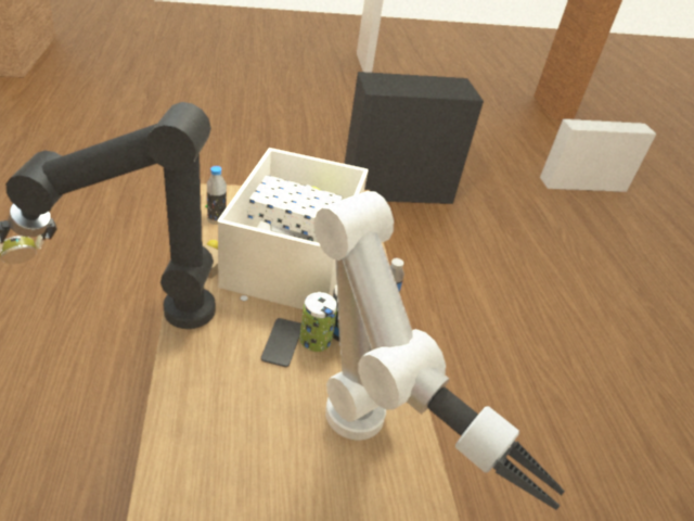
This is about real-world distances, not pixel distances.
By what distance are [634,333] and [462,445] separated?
6.403 ft

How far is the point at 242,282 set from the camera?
151.2 cm

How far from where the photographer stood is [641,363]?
7.957ft

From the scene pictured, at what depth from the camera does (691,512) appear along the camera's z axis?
1927 millimetres

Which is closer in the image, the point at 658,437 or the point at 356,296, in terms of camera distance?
the point at 356,296

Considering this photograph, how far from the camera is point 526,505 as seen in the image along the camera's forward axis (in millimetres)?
1859

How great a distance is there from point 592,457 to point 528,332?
1.892ft

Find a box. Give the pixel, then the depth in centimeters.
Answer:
(288, 204), 152.8 centimeters

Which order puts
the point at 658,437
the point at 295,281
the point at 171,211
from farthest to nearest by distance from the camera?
1. the point at 658,437
2. the point at 295,281
3. the point at 171,211

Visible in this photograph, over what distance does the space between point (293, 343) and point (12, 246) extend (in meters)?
0.719

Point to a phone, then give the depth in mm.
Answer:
(281,342), 1411 mm

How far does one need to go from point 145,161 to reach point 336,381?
1.939ft

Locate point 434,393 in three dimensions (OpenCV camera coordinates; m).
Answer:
(0.137, 0.210, 0.929)

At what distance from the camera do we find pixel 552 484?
91.1 centimetres

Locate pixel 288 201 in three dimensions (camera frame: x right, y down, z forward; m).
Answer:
(-0.156, -0.158, 1.542)

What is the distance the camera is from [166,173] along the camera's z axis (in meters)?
1.170

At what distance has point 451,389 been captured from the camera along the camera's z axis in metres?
2.179

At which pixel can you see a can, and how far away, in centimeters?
[17, 250], 135.6 centimeters

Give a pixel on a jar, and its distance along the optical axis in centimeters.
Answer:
[318, 321], 134.2 centimeters

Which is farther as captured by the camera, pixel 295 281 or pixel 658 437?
pixel 658 437

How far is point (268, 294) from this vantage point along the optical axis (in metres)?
1.517
